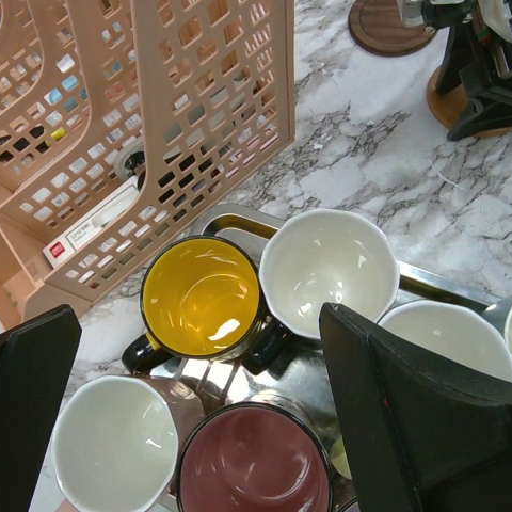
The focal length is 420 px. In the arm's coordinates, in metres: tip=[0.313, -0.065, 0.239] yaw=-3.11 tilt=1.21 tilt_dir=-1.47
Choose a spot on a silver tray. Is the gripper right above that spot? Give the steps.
Silver tray: pixel (298, 376)
Going straight down, the gripper lands at: (243, 354)
Error right in the picture ≈ 0.036 m
Error up in the picture ≈ -0.009 m
Picture right, in the arm's axes = (cos(yaw), sin(yaw)) = (cos(-3.11), sin(-3.11)) = (-1.000, -0.032)
Picture up, in the arm's axes = (-sin(yaw), cos(yaw)) = (0.032, -1.000)
Move = error right * picture right + error up * picture up = 0.036 * (-1.000, -0.032) + (-0.009) * (0.032, -1.000) = (-0.036, 0.008) m
Target = tip + move = (0.313, -0.065) + (-0.036, 0.008) = (0.277, -0.057) m
Length of the move = sqrt((-0.036)^2 + 0.008^2) = 0.037 m
Lined up (within 0.02 m)? 0.037 >= 0.02, so no
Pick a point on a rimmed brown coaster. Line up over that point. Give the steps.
Rimmed brown coaster: pixel (377, 29)
Going straight down, the gripper lands at: (243, 354)
Error right in the picture ≈ 0.136 m
Error up in the picture ≈ 0.328 m
Picture right, in the arm's axes = (cos(yaw), sin(yaw)) = (cos(-3.11), sin(-3.11)) = (-1.000, -0.032)
Picture up, in the arm's axes = (-sin(yaw), cos(yaw)) = (0.032, -1.000)
Move = error right * picture right + error up * picture up = 0.136 * (-1.000, -0.032) + 0.328 * (0.032, -1.000) = (-0.126, -0.332) m
Target = tip + move = (0.313, -0.065) + (-0.126, -0.332) = (0.187, -0.397) m
Length of the move = sqrt((-0.126)^2 + (-0.332)^2) = 0.355 m
Lined up before the move (within 0.02 m)? 0.355 >= 0.02, so no
